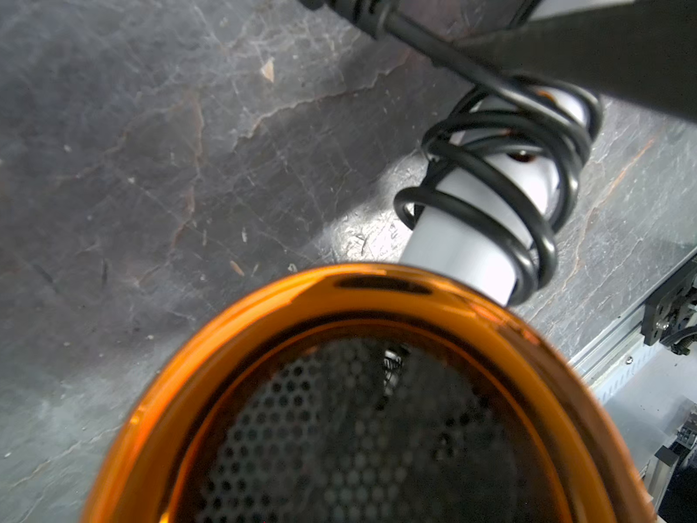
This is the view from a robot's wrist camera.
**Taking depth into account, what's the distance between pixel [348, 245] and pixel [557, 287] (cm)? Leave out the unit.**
17.5

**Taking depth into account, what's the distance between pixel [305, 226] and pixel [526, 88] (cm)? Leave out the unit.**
8.2

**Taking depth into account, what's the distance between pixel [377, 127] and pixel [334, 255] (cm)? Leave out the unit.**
5.1

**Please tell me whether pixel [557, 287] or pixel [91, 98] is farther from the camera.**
pixel [557, 287]

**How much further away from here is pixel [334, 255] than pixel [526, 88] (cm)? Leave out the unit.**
5.5

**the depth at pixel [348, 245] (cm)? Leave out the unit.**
12.6

